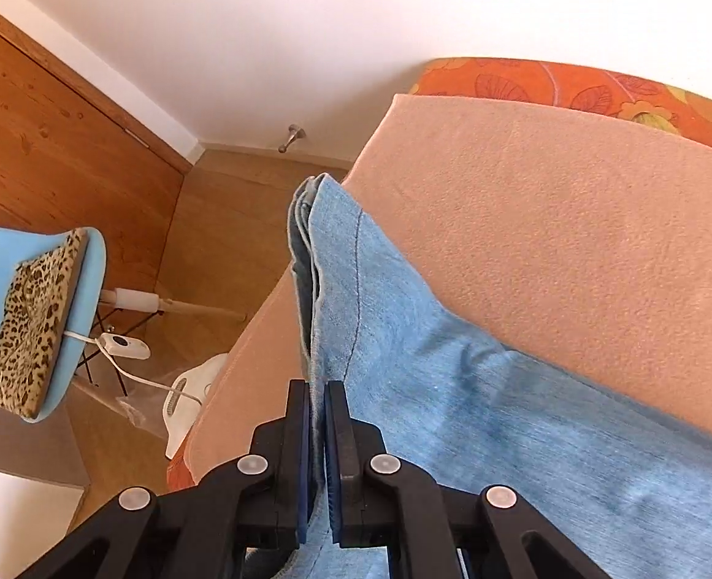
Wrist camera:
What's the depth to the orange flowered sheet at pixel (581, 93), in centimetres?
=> 31.3
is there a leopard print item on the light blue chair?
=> Yes, a leopard print item is lying on the chair seat.
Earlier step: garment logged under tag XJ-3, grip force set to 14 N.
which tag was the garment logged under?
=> The garment was logged under tag XJ-3.
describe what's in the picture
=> A black two-finger gripper holds the edge of a folded piece of blue denim over a peach-covered surface, with a light blue chair, a white cord and a wooden door off to the left.
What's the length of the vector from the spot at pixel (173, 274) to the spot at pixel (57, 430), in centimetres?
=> 84.2
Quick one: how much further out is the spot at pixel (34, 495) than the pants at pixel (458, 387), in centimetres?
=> 54.8
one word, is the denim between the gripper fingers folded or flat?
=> Folded
